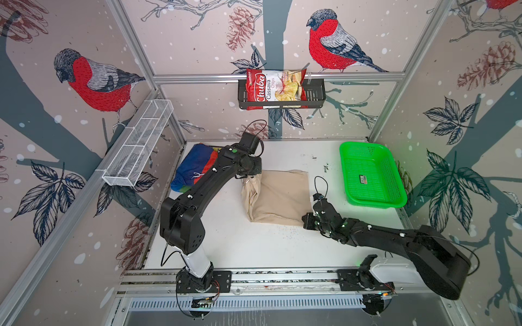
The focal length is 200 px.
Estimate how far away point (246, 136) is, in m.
0.670
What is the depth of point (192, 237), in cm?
46.3
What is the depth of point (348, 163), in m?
1.133
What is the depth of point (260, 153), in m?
0.716
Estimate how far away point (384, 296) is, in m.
0.704
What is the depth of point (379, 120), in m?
1.167
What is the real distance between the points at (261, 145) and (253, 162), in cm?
8.0
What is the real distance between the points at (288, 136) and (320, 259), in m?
0.724
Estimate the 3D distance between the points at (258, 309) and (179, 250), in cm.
39.3
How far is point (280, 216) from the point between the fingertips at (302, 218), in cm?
10.1
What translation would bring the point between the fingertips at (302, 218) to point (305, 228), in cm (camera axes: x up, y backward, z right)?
-0.6, 11.0, -0.8
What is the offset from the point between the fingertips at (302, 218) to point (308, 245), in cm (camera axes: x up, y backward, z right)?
-10.4, 4.8, 1.6
